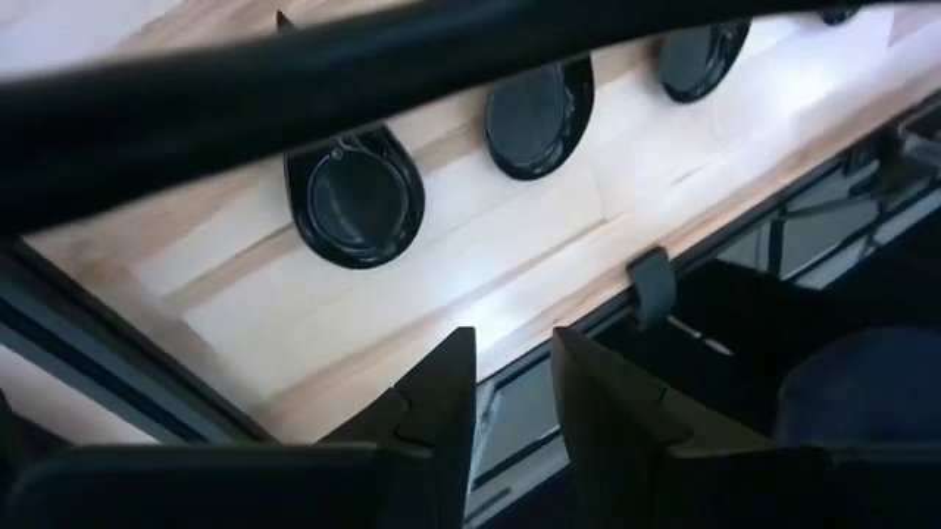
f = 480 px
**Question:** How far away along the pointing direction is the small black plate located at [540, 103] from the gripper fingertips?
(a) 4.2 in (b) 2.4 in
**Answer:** (a) 4.2 in

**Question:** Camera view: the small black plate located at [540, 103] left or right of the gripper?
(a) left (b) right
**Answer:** (b) right

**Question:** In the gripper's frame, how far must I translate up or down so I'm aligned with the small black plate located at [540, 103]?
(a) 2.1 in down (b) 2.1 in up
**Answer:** (b) 2.1 in up

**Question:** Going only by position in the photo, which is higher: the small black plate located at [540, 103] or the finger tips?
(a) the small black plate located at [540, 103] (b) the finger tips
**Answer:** (a) the small black plate located at [540, 103]

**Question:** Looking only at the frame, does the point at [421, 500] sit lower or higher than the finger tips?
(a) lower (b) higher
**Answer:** (a) lower

